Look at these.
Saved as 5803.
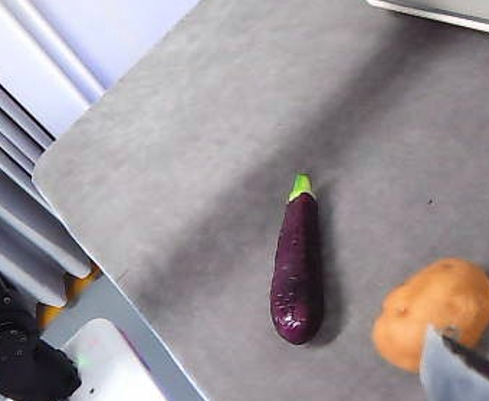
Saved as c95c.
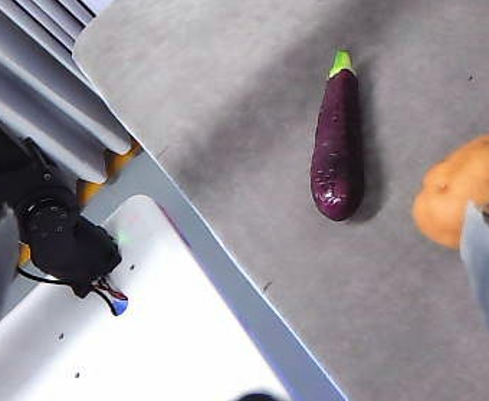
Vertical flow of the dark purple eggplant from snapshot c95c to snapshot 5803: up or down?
Down.

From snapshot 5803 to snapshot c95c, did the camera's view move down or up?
Down.

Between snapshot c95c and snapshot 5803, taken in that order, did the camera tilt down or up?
Up.

